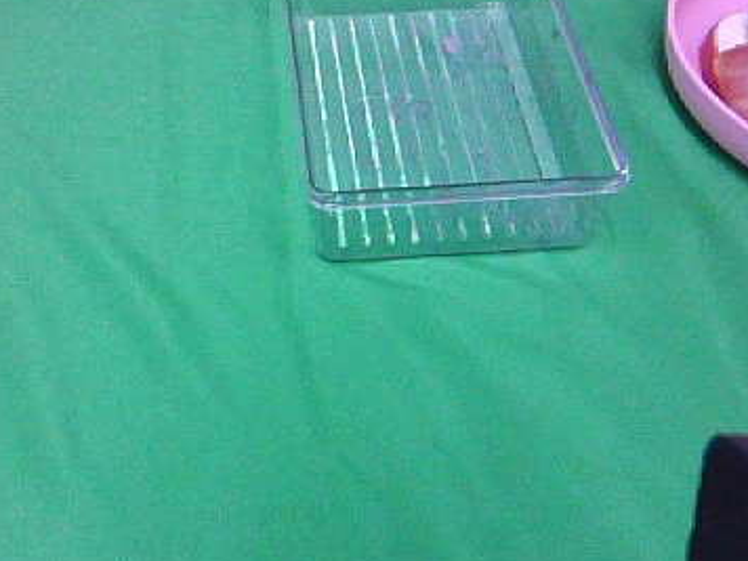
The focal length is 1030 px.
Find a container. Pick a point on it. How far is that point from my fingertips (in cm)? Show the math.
Where the fingertips would meet: pixel (276, 514), depth ≈ 12.1 cm
Container: pixel (456, 129), depth ≈ 51.0 cm
Ahead = object depth − fingertip depth = 51.0 − 12.1 = 38.9 cm
Right of the fingertips ≈ 8.8 cm
Down from the fingertips ≈ -8.7 cm
Total distance = √(ahead² + right² + down²) = √(38.9² + 8.8² + (-8.7)²) = 40.8 cm
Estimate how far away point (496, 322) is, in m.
0.438
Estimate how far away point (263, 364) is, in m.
0.424
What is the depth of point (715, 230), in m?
0.469
